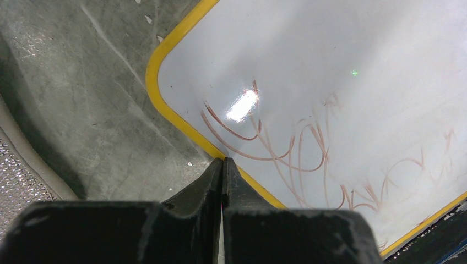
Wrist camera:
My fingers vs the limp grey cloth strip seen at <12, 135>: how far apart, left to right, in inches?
3.9 inches left.
